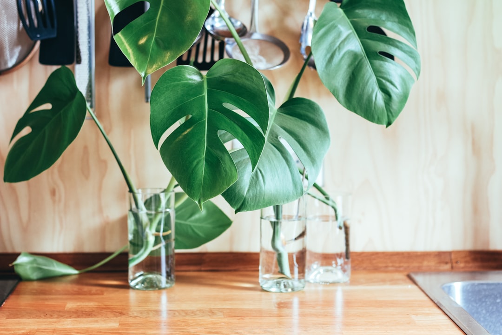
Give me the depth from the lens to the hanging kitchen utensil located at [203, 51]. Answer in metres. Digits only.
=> 1.493
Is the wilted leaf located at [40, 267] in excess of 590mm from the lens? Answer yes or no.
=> Yes
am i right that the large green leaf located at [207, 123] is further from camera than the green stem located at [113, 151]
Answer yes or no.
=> No
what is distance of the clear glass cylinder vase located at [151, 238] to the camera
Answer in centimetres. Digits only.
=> 138.1
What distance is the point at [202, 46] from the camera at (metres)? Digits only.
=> 1.498
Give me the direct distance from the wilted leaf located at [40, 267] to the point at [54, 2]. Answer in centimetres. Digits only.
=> 55.3
